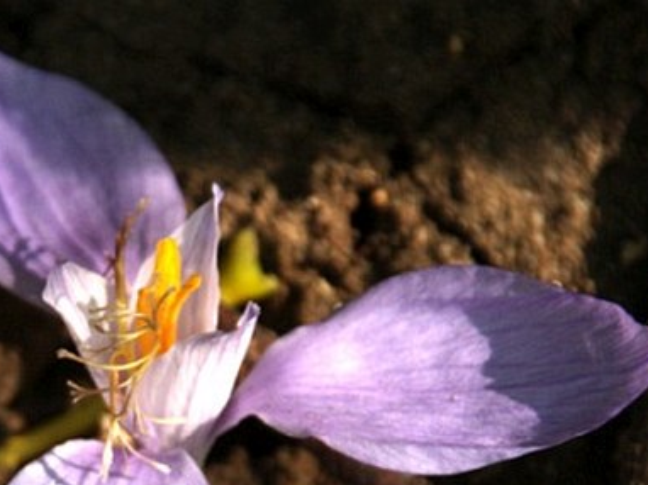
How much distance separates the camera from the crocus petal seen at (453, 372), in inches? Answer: I'd say 10.2 in.
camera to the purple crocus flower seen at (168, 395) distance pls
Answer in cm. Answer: The depth is 26.4 cm.
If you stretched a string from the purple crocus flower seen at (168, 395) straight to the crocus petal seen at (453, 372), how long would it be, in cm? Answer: 3.0 cm
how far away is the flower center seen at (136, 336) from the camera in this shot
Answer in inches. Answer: Roughly 10.4 in from the viewpoint.
